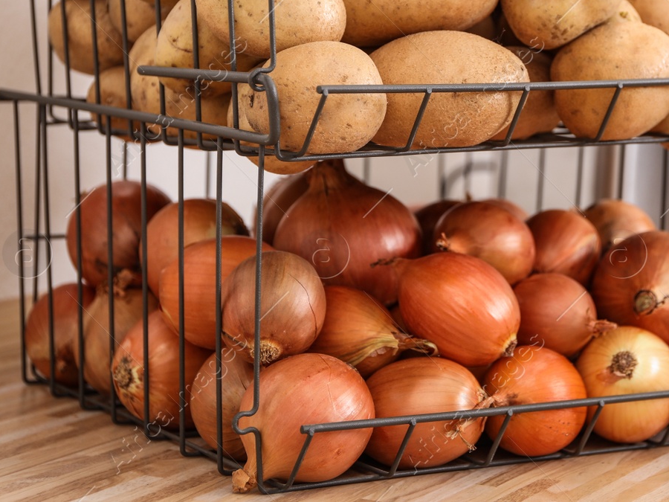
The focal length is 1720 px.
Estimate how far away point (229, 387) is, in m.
0.765
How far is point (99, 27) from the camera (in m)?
0.870
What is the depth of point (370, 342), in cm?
77.8
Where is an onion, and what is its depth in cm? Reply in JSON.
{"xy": [350, 232], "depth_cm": 82.1}
